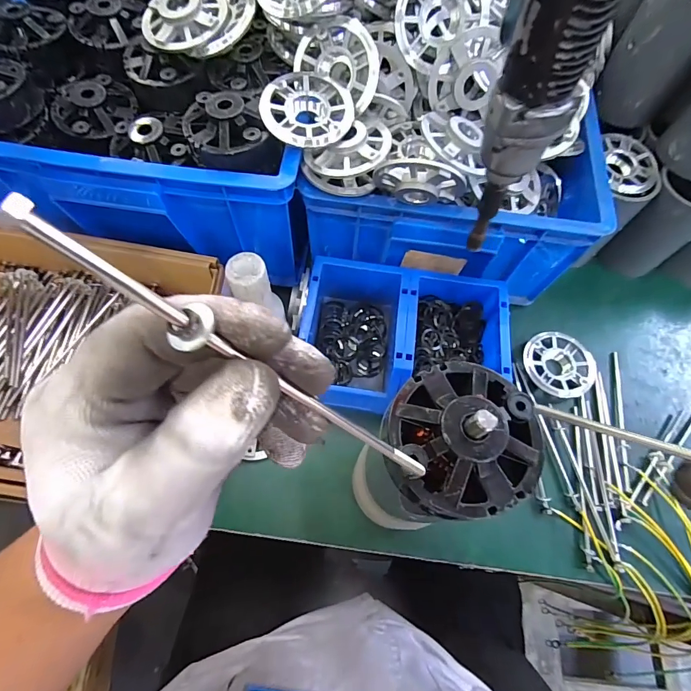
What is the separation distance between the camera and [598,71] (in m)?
0.431

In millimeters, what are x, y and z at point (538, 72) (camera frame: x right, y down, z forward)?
(91, -128, 183)

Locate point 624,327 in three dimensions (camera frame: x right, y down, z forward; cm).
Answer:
(34.8, -2.3, 48.8)

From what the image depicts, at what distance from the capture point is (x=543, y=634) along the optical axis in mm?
864

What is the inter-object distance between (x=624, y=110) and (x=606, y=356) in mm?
288

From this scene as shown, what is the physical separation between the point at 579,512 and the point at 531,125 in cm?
36.6

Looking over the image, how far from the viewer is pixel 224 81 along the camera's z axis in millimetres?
371

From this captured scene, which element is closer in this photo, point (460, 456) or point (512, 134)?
point (460, 456)

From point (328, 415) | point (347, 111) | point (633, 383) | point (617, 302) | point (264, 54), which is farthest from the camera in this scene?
point (617, 302)

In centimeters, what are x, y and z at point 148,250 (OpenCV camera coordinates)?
(-20.3, -9.8, 40.2)

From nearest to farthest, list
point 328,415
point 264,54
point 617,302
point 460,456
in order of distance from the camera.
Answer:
point 328,415
point 460,456
point 264,54
point 617,302

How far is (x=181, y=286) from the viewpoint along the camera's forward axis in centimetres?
43.4

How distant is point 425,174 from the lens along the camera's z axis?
0.319m

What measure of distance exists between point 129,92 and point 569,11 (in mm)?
416

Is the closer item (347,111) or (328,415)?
(328,415)

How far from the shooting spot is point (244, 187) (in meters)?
0.346

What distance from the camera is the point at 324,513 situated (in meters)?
0.389

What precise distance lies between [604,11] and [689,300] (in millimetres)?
495

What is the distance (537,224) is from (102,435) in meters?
0.384

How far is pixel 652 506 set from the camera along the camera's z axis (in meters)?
0.404

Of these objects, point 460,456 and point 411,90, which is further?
point 411,90

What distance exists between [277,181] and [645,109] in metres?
0.435

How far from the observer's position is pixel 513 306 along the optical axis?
0.496 m
